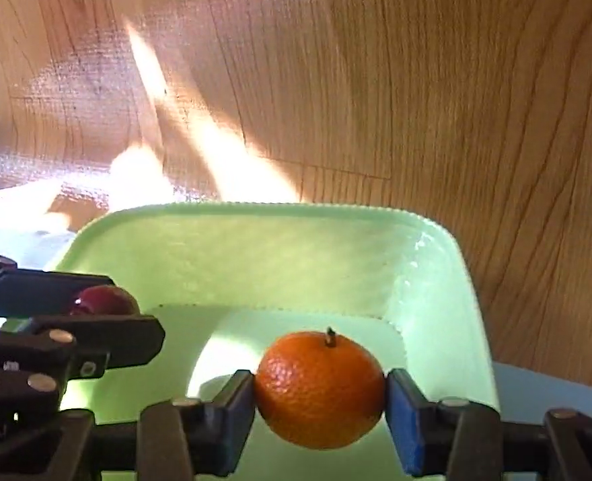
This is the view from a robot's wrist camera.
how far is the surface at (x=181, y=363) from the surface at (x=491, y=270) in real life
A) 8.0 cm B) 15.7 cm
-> B)
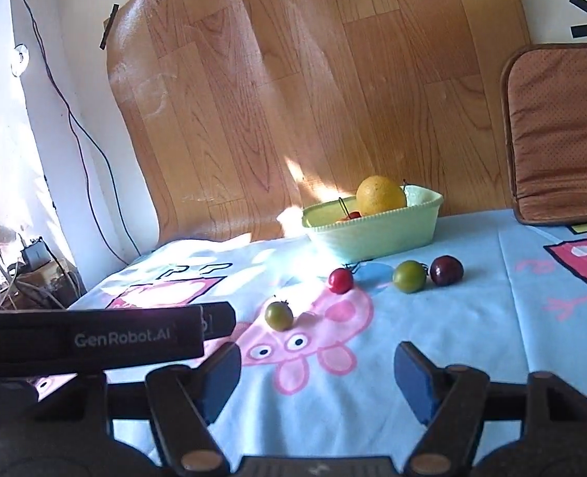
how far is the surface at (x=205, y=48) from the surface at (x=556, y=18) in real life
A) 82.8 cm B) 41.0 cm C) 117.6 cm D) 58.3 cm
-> D)
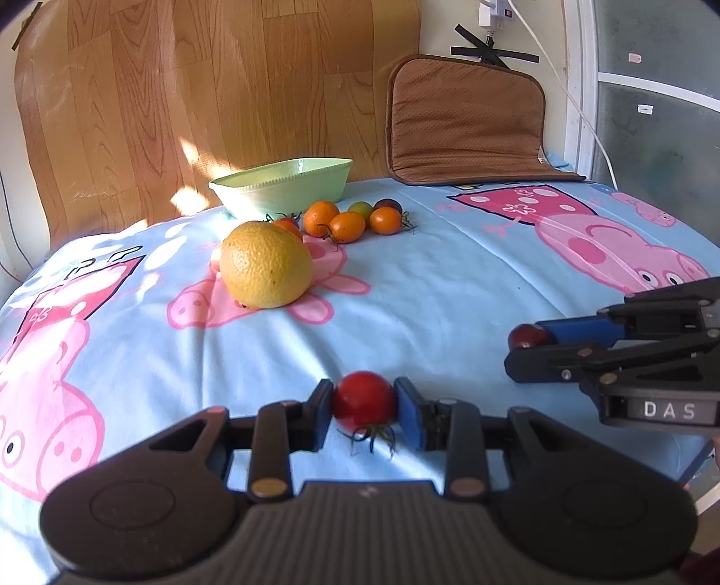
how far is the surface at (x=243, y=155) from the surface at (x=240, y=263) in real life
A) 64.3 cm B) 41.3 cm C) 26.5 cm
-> B)
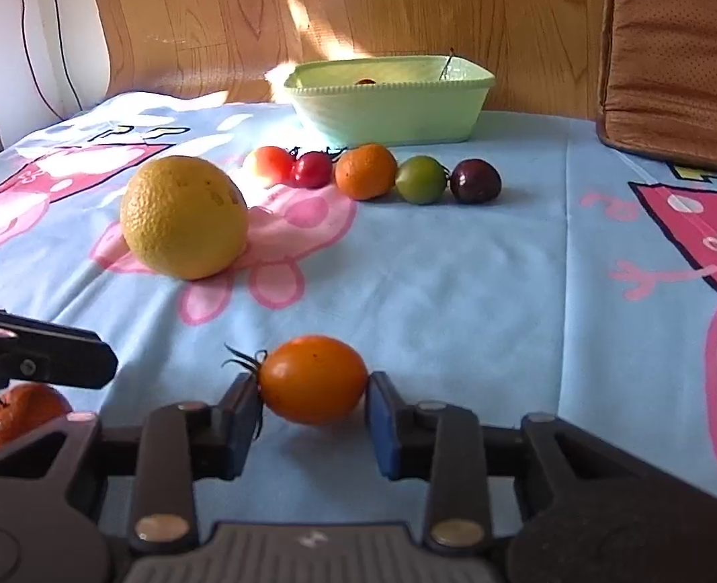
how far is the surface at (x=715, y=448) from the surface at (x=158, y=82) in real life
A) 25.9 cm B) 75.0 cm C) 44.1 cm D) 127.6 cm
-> B)
